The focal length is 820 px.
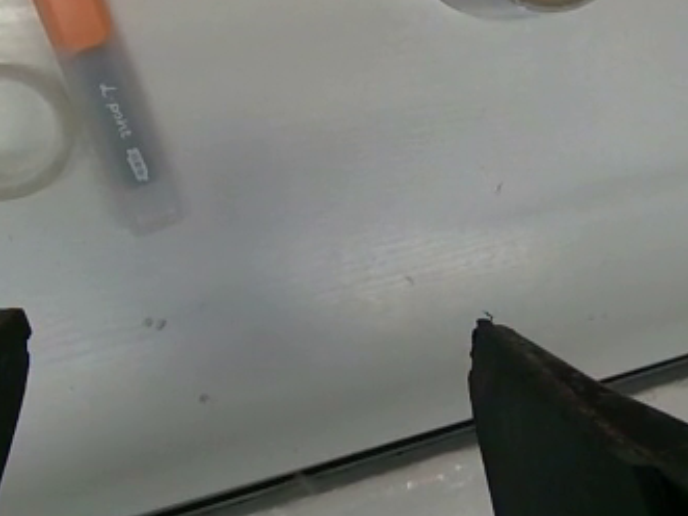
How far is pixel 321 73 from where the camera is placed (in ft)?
1.087

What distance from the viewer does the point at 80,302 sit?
316 millimetres

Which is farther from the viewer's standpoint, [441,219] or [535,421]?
[441,219]

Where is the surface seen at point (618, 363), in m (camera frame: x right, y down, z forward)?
(0.138, 0.053, 0.426)

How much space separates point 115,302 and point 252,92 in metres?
0.100

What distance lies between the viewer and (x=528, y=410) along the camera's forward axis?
0.380 ft

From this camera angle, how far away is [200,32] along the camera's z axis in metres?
0.309

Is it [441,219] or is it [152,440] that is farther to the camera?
[441,219]

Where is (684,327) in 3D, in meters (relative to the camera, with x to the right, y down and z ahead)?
(0.175, 0.036, 0.436)

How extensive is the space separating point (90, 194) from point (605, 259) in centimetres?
24.6

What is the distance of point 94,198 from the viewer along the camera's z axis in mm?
308

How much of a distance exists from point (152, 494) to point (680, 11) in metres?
0.325

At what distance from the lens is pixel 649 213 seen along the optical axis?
410 millimetres

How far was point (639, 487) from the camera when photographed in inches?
3.20

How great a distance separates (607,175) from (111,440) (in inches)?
10.10

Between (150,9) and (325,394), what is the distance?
0.589 ft

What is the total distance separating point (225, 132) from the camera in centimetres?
32.2

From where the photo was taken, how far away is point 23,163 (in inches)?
11.58

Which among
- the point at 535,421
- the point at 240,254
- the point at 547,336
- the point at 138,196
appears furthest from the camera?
the point at 547,336

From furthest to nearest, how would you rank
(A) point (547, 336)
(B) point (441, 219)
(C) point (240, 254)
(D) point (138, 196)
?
(A) point (547, 336) > (B) point (441, 219) > (C) point (240, 254) > (D) point (138, 196)

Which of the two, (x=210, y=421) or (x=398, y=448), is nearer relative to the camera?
(x=210, y=421)

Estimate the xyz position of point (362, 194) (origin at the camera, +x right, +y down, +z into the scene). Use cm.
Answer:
(0.7, -2.7, 35.1)

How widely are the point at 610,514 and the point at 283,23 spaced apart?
0.873ft
